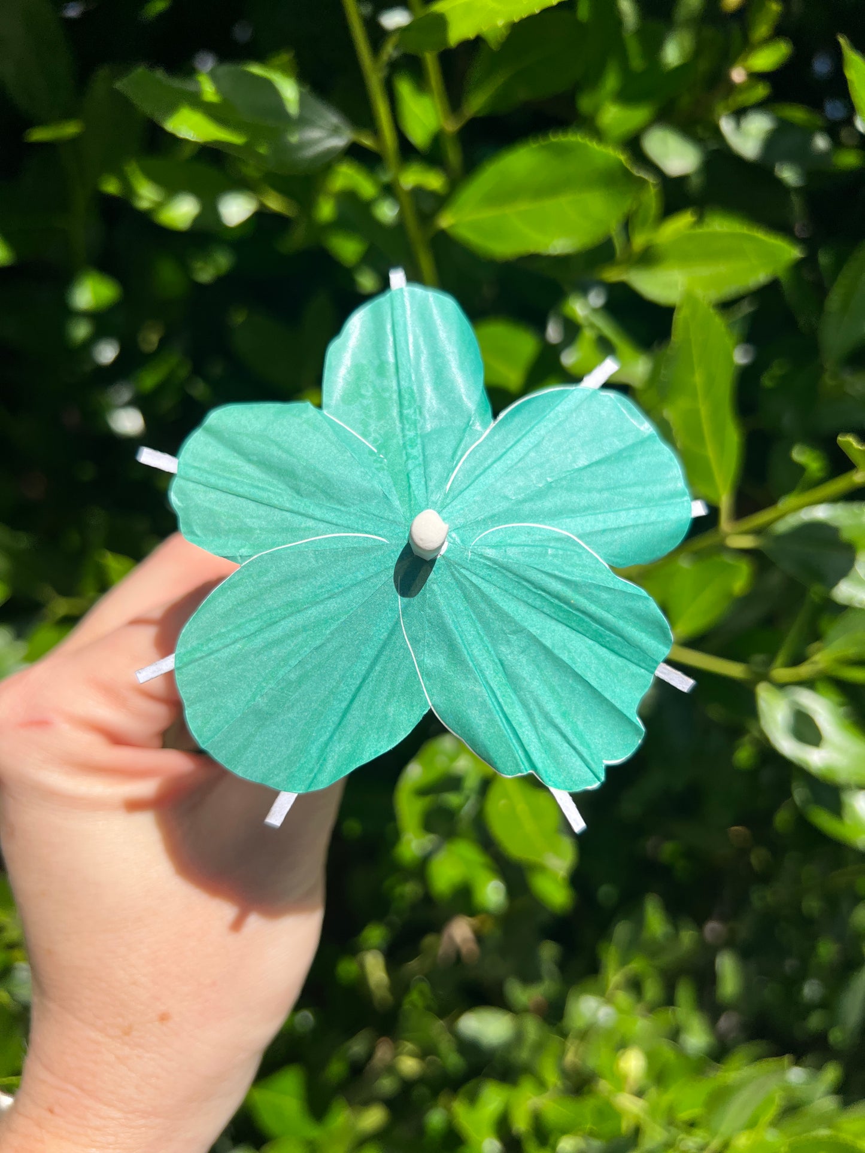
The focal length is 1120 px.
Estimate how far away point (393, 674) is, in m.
0.189
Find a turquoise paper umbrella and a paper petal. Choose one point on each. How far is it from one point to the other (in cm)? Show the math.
Turquoise paper umbrella: pixel (424, 562), depth ≈ 18.7 cm
Paper petal: pixel (534, 654), depth ≈ 18.9 cm
Gap in the image plane ≈ 2.4 cm
Depth gap = 18.9 - 18.7 = 0.2 cm
Straight-line distance = √(gap in the image plane² + depth gap²) = √(2.4² + 0.2²) = 2.4 cm
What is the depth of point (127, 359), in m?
0.282
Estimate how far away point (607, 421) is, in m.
0.199
